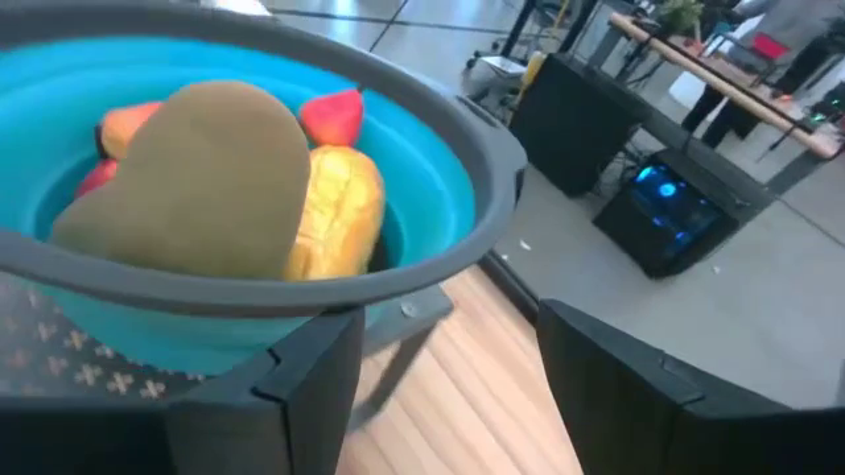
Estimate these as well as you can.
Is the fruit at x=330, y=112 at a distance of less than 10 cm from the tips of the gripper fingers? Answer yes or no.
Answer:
no
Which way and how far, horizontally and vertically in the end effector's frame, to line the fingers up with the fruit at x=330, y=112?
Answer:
left 5.4 cm and up 4.0 cm
